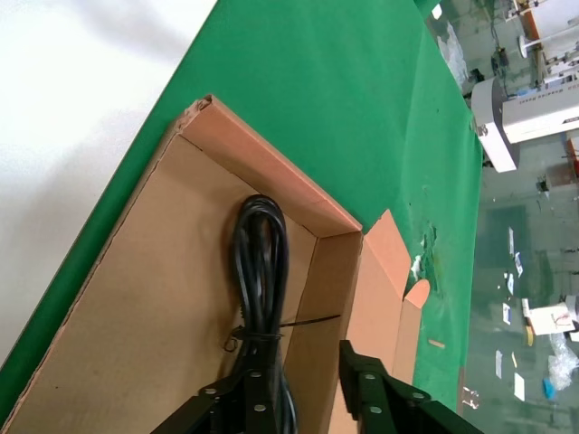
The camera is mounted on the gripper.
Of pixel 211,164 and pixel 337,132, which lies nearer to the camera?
pixel 211,164

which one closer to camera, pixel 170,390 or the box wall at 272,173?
pixel 170,390

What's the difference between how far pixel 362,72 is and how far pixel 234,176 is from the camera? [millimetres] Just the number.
161

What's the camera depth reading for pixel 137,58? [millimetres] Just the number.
233

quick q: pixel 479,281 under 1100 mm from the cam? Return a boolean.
False

